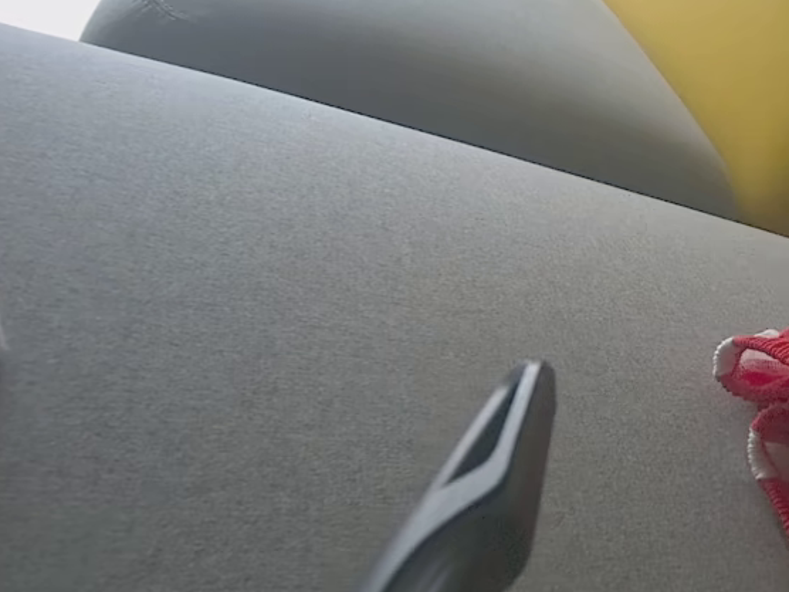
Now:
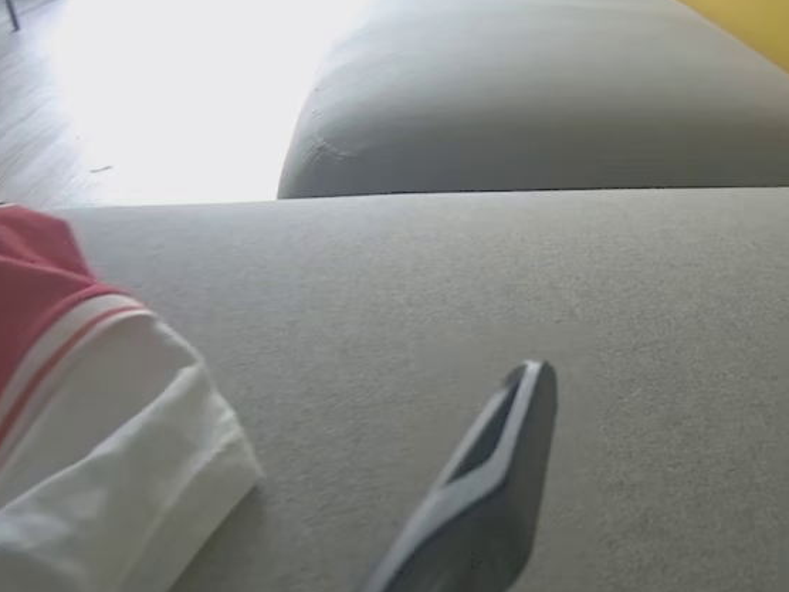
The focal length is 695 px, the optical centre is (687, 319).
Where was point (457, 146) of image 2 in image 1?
[313, 49]
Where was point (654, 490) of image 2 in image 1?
[443, 455]
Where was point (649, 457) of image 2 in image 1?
[445, 422]
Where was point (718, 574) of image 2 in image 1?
hidden
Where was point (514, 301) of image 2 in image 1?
[340, 232]
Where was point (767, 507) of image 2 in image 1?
[549, 493]
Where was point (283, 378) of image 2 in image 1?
[52, 247]
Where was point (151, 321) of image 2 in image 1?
out of view
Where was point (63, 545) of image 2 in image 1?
out of view
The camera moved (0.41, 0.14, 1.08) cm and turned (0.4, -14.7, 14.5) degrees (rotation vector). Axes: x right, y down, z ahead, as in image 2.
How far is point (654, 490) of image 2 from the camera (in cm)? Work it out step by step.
Match in image 1: (443, 455)
Lens distortion: small
Without the rotation = (443, 455) rotated by (-0.4, 14.7, -14.5) degrees = (668, 486)
Disparity in x = 668 - 654 = 14 px
Pixels from centre = 668 - 687 = -19 px
Depth = (focal length * move right - pixels from centre * move ahead) / disparity = (695 * 0.41 - (-19) * 1.08) / 14 = (284.95 - (-20.52)) / 14 = 305.47 / 14 = 21.8 cm
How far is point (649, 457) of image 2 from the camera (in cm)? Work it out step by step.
Match in image 1: (445, 422)
Lens distortion: small
Without the rotation = (445, 422) rotated by (-0.4, 14.7, -14.5) degrees = (662, 455)
Disparity in x = 662 - 649 = 13 px
Pixels from centre = 662 - 687 = -25 px
Depth = (focal length * move right - pixels from centre * move ahead) / disparity = (695 * 0.41 - (-25) * 1.08) / 13 = (284.95 - (-27)) / 13 = 311.95 / 13 = 24.0 cm
